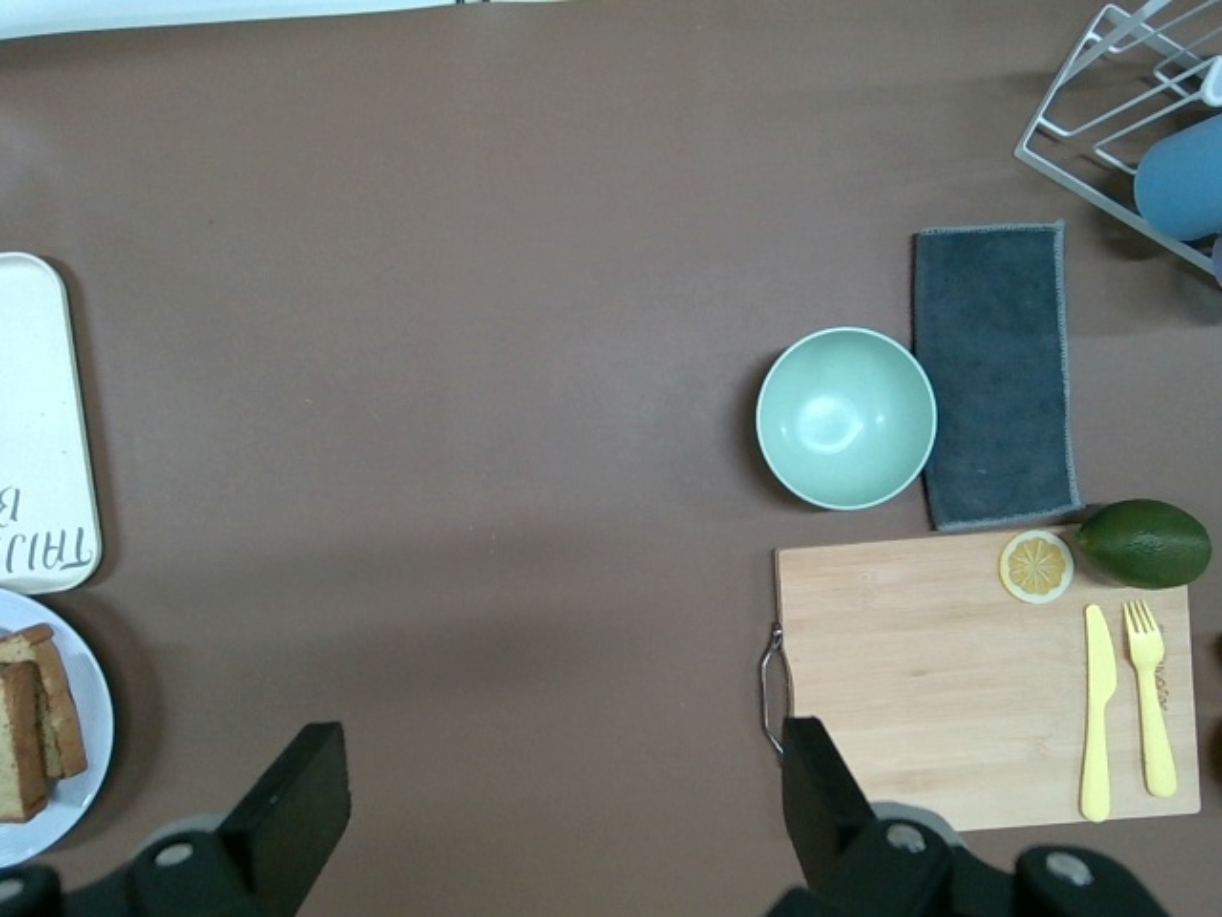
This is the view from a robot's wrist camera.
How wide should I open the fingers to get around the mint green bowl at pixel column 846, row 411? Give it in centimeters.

I'd say 13.1 centimetres.

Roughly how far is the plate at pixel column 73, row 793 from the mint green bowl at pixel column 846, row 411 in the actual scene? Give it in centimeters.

Roughly 65.5 centimetres in a straight line.

